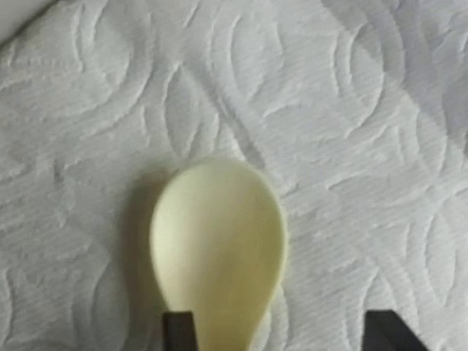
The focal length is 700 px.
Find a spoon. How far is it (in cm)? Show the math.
Pixel: (220, 230)
Endpoints: (152, 276), (270, 305)
Size in pixels = √((270 − 152)² + (305 − 276)²) = 122 px
Real size ≈ 3.2 cm
Depth = focal length × real size / size in pixels = 700 × 3.2 / 122 = 18.4 cm
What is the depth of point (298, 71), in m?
0.199
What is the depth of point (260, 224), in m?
0.184
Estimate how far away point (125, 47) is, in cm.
19.3
